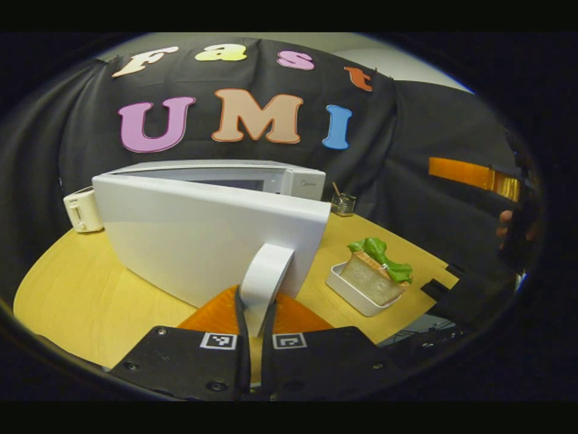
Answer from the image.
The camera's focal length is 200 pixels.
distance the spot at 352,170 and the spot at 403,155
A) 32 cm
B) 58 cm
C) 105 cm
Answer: A
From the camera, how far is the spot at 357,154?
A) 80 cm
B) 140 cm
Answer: A
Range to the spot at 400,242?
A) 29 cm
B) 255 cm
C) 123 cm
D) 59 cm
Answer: D
